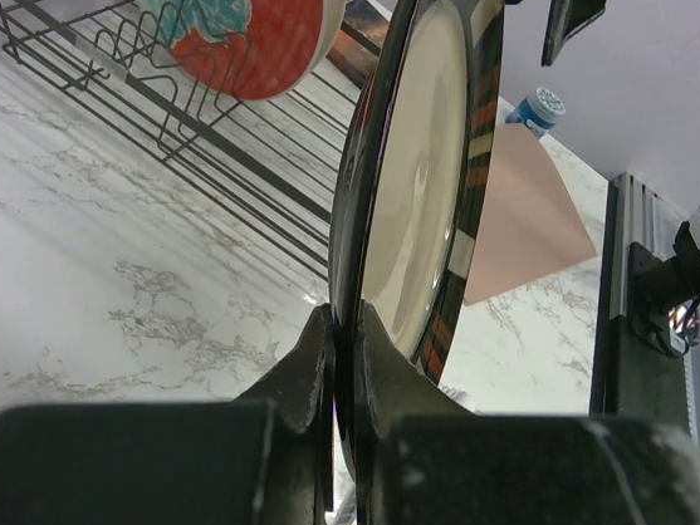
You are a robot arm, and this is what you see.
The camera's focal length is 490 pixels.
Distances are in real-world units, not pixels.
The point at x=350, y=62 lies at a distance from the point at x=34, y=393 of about fifty-four centimetres.
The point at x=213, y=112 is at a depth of fifty-three centimetres.
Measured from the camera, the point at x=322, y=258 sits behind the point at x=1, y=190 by eleven centimetres.
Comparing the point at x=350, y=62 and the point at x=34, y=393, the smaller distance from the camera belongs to the point at x=34, y=393.
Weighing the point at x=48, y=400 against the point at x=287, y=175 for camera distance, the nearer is the point at x=48, y=400.
